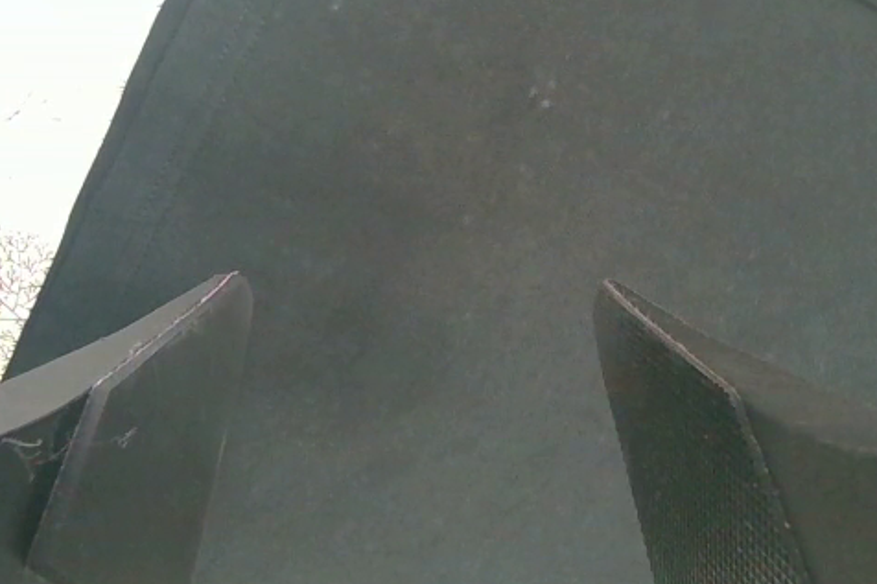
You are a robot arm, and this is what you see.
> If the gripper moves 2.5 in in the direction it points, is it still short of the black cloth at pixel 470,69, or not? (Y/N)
Y
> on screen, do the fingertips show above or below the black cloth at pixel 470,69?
below
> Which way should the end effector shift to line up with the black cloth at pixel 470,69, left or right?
right
